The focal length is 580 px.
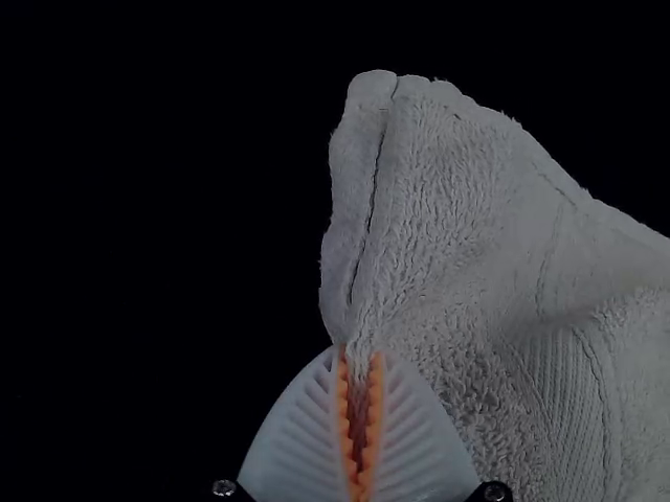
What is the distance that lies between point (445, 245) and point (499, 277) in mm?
19

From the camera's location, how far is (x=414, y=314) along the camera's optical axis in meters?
0.147

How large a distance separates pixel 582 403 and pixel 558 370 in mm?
12

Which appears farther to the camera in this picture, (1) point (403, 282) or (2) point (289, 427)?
(1) point (403, 282)

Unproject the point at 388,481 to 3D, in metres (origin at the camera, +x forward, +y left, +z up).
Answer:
(0.101, -0.004, -0.041)

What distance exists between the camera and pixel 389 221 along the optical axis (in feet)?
0.497

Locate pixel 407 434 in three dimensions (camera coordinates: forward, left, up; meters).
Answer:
(0.111, -0.008, -0.035)

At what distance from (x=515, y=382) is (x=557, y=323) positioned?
0.069 ft

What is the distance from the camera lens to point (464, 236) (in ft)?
0.511

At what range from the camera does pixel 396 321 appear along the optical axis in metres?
0.145

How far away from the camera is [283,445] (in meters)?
0.108

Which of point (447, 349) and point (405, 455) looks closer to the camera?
point (405, 455)

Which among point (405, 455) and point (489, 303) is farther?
point (489, 303)

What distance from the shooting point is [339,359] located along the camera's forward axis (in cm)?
13.3

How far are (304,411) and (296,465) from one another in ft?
0.050

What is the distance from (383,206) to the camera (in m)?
0.152

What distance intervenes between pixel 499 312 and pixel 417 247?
3.0 cm

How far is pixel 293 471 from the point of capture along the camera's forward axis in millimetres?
102

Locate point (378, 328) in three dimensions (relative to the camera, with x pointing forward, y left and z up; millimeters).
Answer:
(143, -3, -17)

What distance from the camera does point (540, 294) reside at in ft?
0.519

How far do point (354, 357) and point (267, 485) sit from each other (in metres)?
0.045
